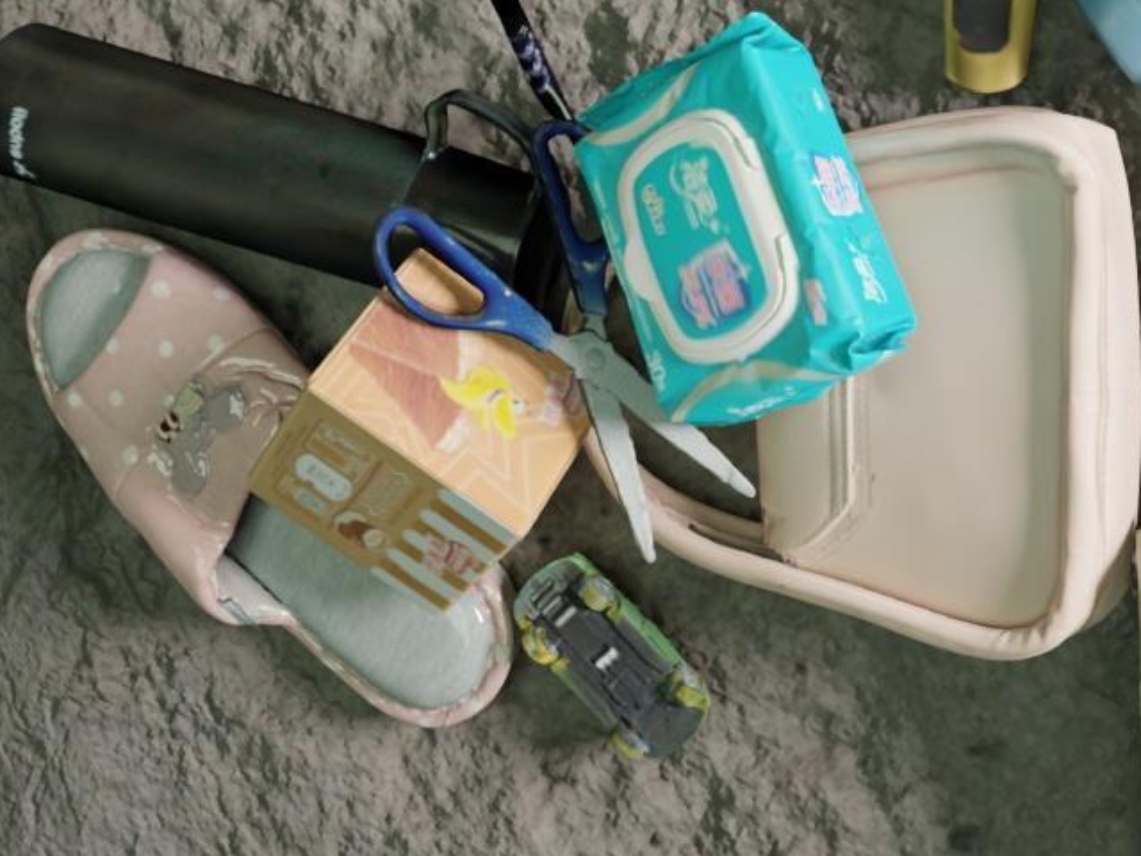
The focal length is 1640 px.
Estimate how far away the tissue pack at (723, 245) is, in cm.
57.5
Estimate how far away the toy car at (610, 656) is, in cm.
67.0
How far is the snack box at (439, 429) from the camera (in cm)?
63.0
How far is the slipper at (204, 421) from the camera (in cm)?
69.3
